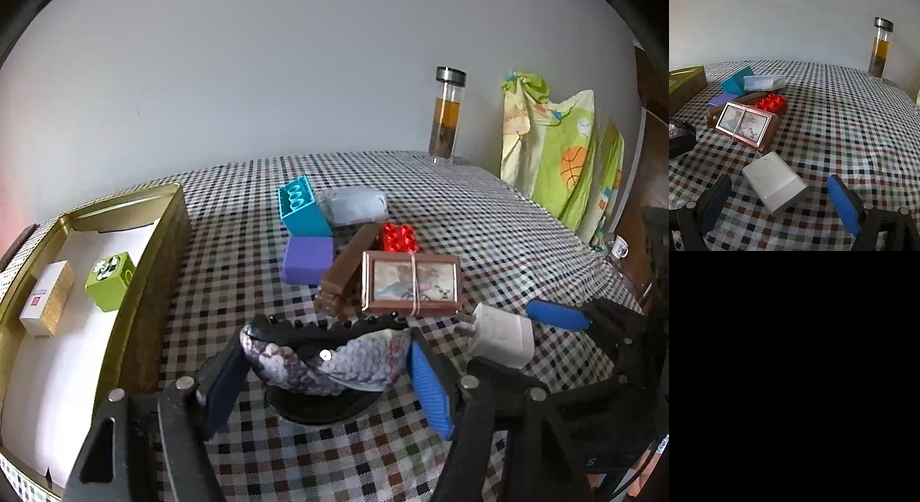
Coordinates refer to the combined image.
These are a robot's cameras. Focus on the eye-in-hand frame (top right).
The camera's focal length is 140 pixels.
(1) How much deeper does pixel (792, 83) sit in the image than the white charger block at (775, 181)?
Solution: roughly 18.9 centimeters
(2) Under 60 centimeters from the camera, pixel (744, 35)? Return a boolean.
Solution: true
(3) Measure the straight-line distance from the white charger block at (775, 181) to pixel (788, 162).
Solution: roughly 4.1 centimeters
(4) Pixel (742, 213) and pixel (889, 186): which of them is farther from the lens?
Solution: pixel (889, 186)
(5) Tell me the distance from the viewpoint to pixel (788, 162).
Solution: roughly 14.2 centimeters
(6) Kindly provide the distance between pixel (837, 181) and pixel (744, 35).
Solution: roughly 51.9 centimeters
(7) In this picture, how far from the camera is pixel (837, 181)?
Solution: roughly 9.7 centimeters
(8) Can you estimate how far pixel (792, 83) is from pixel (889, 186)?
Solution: roughly 25.4 centimeters
